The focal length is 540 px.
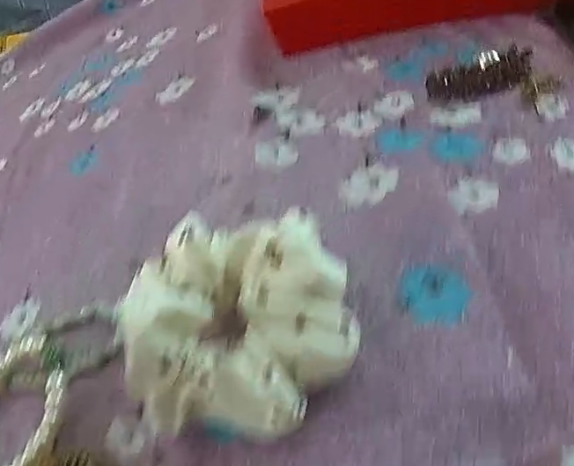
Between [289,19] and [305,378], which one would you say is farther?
[289,19]

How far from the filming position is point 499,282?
192 mm

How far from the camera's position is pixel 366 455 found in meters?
0.165

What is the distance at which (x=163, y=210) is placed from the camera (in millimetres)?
278

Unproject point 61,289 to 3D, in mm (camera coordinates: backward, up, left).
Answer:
(-270, -26, 120)

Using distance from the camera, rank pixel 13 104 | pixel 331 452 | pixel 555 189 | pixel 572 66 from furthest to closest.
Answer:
pixel 13 104, pixel 572 66, pixel 555 189, pixel 331 452

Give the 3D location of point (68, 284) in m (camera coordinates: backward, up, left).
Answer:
(-0.270, -0.023, 0.115)

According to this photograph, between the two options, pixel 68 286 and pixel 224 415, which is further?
pixel 68 286

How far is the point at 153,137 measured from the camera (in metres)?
0.328

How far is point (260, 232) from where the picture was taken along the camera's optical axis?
19.4cm

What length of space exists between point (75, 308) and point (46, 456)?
7.8cm

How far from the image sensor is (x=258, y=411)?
16.9 centimetres

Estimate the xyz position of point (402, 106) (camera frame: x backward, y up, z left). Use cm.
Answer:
(-27.1, 6.8, -5.9)

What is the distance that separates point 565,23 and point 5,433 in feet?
1.244

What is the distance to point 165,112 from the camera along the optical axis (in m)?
0.343

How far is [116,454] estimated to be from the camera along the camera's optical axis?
0.196 m

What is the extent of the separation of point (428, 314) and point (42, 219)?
0.243 metres

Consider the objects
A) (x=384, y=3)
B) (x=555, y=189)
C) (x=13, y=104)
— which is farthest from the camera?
(x=13, y=104)

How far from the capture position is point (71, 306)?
259 mm

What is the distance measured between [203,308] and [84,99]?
290 millimetres

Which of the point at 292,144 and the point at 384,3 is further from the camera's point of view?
the point at 384,3

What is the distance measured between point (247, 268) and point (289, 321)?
26mm

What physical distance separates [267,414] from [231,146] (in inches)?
6.50
